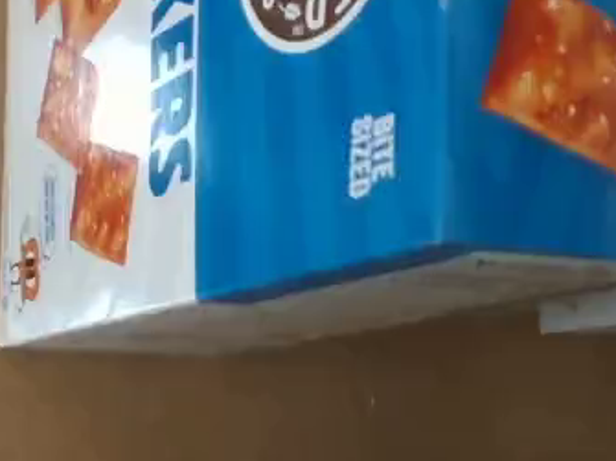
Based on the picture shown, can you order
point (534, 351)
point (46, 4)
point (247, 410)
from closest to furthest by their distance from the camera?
point (46, 4), point (247, 410), point (534, 351)

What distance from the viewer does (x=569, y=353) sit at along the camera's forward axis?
470mm

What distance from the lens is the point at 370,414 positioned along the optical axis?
16.07 inches

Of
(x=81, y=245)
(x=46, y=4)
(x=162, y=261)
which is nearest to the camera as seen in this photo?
(x=162, y=261)

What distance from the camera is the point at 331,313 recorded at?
0.248m

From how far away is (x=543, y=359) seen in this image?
0.461m

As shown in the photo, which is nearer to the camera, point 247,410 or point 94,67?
point 94,67

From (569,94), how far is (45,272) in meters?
0.176

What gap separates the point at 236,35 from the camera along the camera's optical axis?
0.225 meters

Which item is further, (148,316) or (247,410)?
(247,410)

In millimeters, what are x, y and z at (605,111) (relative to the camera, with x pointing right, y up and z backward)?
(47, 19, -177)

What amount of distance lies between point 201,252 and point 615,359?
12.03 inches

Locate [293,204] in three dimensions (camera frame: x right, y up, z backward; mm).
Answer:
(-3, 5, -198)

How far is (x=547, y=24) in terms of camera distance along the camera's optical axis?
0.572 ft

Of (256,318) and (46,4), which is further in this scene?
(46,4)

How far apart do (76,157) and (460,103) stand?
0.148 m

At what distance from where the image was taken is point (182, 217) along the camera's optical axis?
0.771 feet

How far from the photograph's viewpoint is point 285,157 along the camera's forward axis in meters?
0.203

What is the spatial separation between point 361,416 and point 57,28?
0.181 m

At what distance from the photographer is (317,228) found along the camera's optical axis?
0.191 metres

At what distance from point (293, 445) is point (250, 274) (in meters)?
0.191

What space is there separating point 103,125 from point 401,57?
0.118 meters

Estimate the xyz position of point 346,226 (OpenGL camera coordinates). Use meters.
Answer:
(0.006, 0.001, -0.183)
